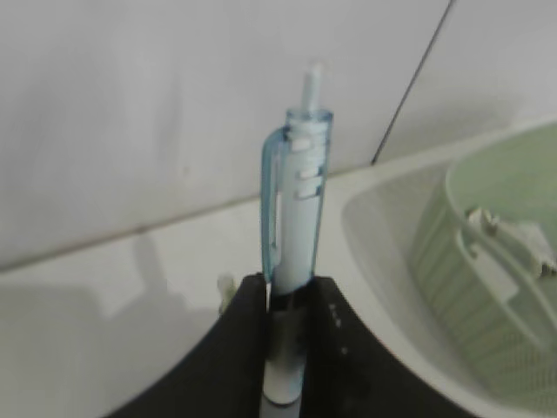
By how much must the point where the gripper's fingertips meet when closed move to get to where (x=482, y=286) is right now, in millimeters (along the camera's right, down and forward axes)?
(96, 14, 89)

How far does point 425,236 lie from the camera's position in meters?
0.249

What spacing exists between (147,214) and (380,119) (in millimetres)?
174

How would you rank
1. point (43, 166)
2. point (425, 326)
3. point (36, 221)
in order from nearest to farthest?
1. point (43, 166)
2. point (36, 221)
3. point (425, 326)

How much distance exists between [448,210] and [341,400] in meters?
0.173

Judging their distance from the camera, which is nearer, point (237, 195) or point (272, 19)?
point (272, 19)

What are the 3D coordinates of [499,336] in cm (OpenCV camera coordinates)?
(10.9, 7.1, 21.4)

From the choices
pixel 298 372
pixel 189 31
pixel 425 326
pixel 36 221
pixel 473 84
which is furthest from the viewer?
pixel 473 84

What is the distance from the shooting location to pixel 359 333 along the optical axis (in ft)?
0.287

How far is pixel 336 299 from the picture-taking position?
10.2 centimetres

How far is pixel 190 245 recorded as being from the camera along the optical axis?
0.281m

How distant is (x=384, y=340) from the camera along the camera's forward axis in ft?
0.861

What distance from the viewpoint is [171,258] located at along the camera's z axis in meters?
0.274

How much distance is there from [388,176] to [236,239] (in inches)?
5.40

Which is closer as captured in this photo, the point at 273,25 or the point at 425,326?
the point at 273,25

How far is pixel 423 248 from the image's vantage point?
0.836ft

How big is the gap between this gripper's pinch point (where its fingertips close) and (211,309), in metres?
0.148

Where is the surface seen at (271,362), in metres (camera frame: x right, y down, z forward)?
(-0.002, 0.044, 0.111)

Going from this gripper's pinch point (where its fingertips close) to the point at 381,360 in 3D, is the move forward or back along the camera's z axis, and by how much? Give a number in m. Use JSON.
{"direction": "back", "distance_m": 0.043}

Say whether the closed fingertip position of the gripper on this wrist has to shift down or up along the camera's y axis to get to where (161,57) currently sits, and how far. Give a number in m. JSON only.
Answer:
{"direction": "up", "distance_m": 0.092}

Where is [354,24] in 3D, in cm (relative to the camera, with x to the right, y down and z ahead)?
(4.0, -8.9, 22.8)

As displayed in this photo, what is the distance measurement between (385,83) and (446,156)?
0.408 ft

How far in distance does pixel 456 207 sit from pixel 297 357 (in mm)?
138

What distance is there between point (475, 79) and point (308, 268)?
0.932ft

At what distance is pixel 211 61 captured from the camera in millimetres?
203

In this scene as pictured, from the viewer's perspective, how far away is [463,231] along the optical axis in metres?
0.214

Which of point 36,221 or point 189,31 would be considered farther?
point 36,221
